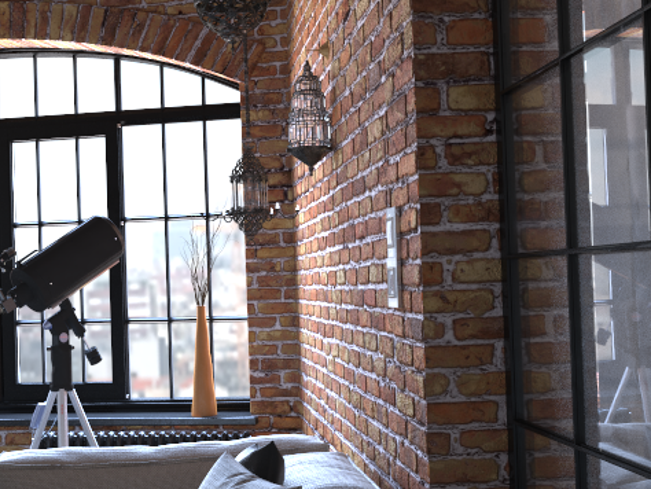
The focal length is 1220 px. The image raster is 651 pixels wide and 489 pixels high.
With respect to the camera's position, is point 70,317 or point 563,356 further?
point 70,317

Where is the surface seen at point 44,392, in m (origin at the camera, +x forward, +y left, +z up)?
(6.24, 1.46, -0.77)

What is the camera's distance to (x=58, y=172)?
143ft

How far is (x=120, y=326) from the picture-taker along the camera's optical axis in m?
6.18

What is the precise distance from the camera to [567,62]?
2.39 metres

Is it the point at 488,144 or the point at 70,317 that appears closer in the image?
the point at 488,144

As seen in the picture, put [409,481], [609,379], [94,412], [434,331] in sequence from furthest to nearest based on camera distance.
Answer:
[94,412] > [409,481] > [434,331] > [609,379]

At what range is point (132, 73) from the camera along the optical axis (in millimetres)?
44166

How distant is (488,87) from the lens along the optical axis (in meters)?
2.87

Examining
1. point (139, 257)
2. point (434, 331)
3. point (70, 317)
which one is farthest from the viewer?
point (139, 257)

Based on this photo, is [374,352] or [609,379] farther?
[374,352]

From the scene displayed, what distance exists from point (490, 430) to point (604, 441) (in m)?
0.61

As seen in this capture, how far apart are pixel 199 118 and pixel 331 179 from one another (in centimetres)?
197

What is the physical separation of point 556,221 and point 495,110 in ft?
1.56

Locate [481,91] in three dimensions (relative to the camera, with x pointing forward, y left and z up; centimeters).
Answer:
(286, -36, 36)

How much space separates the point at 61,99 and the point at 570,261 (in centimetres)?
4296

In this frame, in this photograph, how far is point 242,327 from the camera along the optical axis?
4404 cm

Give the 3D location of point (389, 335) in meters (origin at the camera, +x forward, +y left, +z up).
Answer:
(3.29, -0.17, -0.25)

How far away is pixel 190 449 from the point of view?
365cm

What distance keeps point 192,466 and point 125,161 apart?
4118 cm

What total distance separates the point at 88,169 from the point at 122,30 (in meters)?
38.7

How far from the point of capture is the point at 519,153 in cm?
273

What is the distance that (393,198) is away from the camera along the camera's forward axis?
315 centimetres
